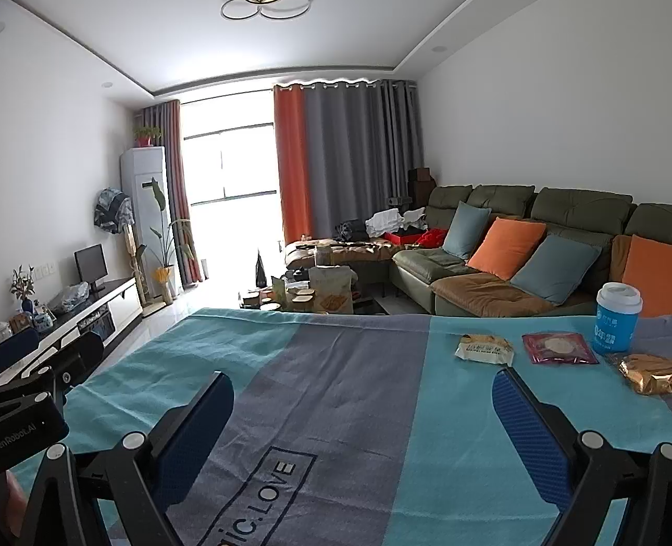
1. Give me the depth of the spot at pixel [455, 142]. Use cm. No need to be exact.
281 centimeters
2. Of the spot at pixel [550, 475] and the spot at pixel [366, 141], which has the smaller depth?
the spot at pixel [550, 475]
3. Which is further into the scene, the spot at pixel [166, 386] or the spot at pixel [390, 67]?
the spot at pixel [390, 67]
